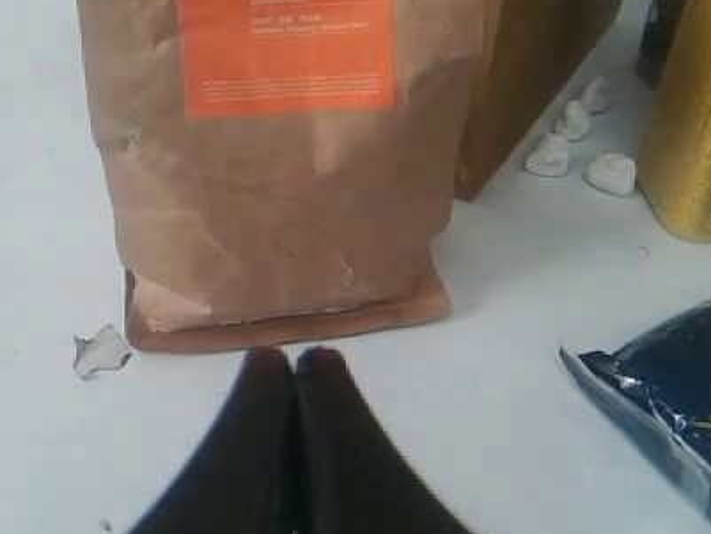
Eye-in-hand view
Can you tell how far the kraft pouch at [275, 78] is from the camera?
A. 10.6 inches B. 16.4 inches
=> A
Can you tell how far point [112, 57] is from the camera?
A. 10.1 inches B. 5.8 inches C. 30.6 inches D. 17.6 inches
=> A
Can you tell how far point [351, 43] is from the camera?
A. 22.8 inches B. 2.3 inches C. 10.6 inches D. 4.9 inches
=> C
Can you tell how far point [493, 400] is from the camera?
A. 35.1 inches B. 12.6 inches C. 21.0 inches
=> B
